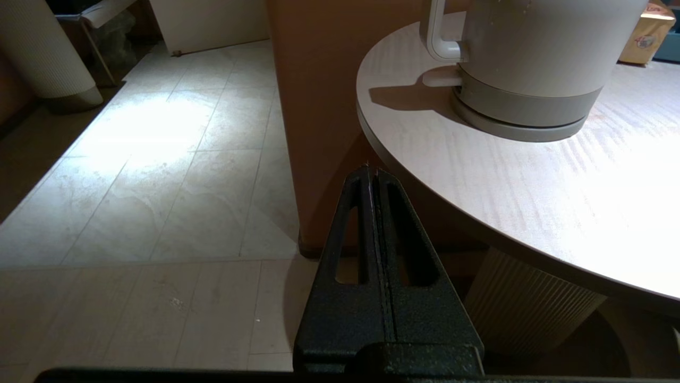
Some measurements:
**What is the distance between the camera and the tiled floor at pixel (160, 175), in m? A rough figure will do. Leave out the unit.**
1.39

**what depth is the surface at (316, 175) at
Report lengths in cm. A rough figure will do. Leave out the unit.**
88

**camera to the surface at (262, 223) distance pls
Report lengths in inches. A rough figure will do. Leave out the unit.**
47

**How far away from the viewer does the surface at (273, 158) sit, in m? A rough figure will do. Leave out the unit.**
1.44

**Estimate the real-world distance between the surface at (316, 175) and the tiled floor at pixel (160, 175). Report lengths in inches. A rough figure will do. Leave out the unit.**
33

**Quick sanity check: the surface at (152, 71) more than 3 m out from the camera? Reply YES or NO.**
NO.

